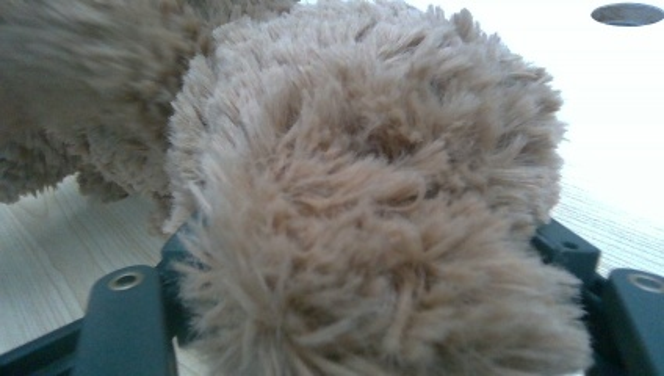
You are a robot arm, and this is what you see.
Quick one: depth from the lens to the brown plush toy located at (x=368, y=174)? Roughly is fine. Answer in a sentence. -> The range from the camera to the brown plush toy located at (x=368, y=174) is 7 centimeters.
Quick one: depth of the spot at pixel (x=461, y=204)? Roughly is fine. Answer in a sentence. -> The range from the camera to the spot at pixel (x=461, y=204) is 7 centimeters.
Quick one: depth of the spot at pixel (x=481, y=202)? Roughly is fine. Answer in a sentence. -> The range from the camera to the spot at pixel (x=481, y=202) is 7 centimeters.
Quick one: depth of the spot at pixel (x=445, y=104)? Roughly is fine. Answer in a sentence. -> The range from the camera to the spot at pixel (x=445, y=104) is 7 centimeters.
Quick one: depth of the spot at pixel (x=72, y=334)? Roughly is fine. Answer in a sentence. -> The range from the camera to the spot at pixel (x=72, y=334) is 7 centimeters.
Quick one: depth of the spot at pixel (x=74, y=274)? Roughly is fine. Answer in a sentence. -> The range from the camera to the spot at pixel (x=74, y=274) is 19 centimeters.
